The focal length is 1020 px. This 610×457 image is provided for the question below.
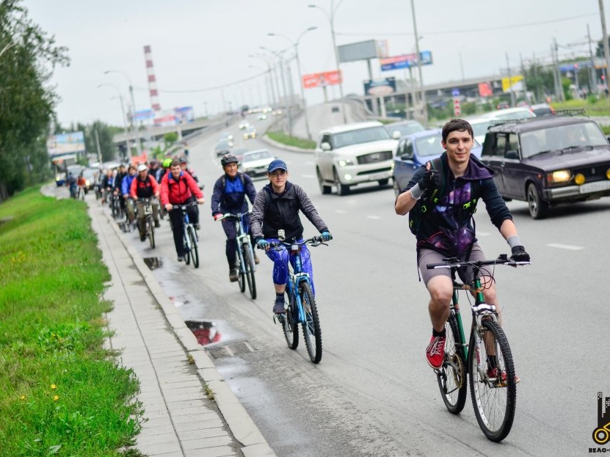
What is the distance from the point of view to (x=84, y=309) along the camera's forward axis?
494 inches

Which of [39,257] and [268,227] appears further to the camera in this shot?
[39,257]

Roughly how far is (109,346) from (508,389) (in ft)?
17.9

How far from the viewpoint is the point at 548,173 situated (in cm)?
1687

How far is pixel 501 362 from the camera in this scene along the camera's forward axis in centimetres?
566

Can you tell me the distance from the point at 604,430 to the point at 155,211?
67.3 ft

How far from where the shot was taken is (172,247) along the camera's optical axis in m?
22.9

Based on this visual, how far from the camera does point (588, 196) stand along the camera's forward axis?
17.0 m

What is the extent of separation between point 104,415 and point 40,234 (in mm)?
23185

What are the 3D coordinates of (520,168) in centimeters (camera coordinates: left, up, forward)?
(-378, 105, 1786)

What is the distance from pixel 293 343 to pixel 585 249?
5.32m

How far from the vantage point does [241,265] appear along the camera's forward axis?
14.0 metres

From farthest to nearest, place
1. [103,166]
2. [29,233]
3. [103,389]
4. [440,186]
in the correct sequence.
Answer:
[103,166], [29,233], [103,389], [440,186]

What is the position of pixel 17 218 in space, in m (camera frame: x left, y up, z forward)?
(15.08, 0.54, 53.24)

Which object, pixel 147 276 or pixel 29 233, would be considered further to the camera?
pixel 29 233

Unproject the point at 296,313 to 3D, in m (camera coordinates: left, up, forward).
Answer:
(0.08, -0.79, 9.44)

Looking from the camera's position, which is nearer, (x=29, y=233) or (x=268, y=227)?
(x=268, y=227)

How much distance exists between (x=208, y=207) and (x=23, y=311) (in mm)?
21702

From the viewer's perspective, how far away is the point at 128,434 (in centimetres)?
663

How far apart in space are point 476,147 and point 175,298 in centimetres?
1199

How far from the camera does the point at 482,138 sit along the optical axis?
25.8 meters

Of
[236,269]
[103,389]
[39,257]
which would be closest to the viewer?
[103,389]

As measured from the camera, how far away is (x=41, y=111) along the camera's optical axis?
47.4 metres
